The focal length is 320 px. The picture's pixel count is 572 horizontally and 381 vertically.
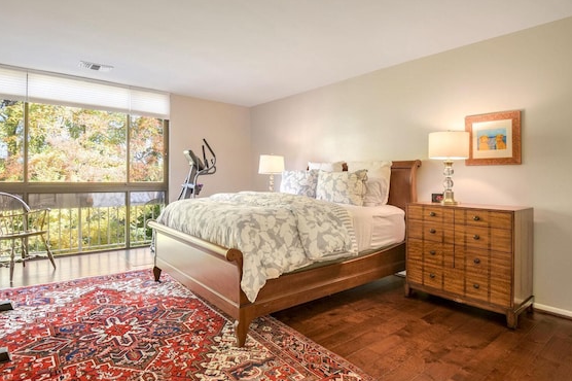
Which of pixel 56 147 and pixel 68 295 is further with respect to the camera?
pixel 56 147

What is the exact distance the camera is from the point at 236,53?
343 cm

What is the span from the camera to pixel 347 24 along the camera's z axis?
2.81 meters

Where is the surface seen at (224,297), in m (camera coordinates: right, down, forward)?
(-0.43, 0.75, 2.27)

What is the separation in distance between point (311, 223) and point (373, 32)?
1841mm

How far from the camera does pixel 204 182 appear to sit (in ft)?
18.2

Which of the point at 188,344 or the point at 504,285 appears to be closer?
the point at 188,344

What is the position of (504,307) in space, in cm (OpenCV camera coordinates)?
(165, 88, 251)

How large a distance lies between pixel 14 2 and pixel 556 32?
431 centimetres

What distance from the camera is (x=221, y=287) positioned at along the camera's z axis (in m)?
2.29

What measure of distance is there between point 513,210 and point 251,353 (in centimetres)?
219

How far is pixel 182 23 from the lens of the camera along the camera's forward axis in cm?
275

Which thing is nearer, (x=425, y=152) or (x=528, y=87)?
(x=528, y=87)

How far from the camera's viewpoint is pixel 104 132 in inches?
184

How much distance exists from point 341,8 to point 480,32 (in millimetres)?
1383

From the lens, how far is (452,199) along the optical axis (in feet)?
10.0

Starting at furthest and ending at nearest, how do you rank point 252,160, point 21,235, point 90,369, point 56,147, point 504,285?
point 252,160 → point 56,147 → point 21,235 → point 504,285 → point 90,369

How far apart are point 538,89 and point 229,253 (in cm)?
291

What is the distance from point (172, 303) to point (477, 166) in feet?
10.3

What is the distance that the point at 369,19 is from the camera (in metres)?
2.71

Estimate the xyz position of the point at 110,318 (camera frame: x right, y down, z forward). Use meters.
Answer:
(-1.36, 1.00, 2.46)

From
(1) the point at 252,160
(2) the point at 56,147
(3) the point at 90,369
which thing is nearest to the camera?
(3) the point at 90,369

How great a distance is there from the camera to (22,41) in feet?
10.3
